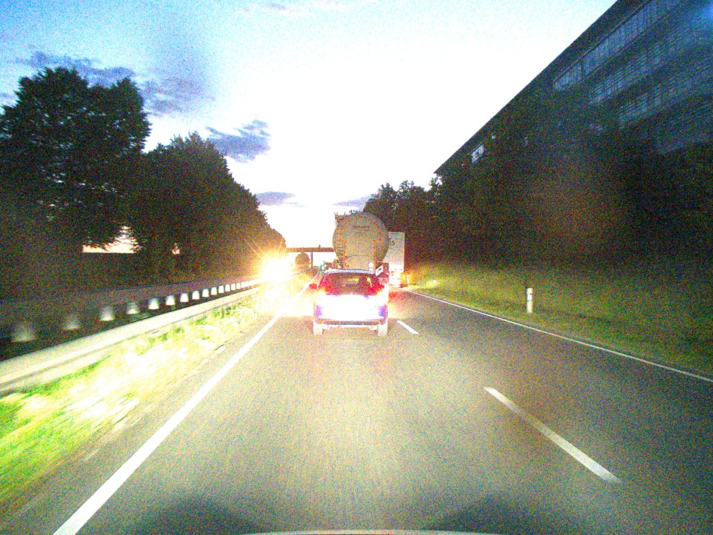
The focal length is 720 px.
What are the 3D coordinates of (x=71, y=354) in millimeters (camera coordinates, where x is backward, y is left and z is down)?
(-7263, 2893, 839)

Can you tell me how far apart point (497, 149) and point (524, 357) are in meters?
41.1

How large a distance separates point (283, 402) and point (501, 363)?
4.86 metres

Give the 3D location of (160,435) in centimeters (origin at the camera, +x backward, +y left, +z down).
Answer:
(-646, 176, 144)

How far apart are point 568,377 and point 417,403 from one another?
3.20 meters

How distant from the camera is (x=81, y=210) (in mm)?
45371

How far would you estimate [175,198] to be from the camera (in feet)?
216

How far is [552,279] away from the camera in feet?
98.0

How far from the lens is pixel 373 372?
10588 millimetres

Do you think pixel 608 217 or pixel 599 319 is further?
pixel 608 217

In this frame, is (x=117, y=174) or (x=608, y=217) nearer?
(x=608, y=217)

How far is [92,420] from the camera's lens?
6128 mm

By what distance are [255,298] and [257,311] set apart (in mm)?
1641

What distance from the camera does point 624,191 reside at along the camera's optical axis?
4255 cm

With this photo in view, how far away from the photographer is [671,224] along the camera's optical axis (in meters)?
42.3

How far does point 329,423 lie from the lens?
23.2 feet

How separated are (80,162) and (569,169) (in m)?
31.1

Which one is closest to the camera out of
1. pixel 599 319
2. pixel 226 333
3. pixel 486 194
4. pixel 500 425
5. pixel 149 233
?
pixel 500 425

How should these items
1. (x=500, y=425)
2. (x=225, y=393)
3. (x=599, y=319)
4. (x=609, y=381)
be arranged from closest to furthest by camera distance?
(x=500, y=425), (x=225, y=393), (x=609, y=381), (x=599, y=319)

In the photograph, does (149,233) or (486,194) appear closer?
(486,194)

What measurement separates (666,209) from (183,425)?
133 ft

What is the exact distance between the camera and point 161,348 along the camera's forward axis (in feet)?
30.8

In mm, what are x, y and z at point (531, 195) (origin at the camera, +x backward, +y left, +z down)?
(-49085, -11860, -4700)
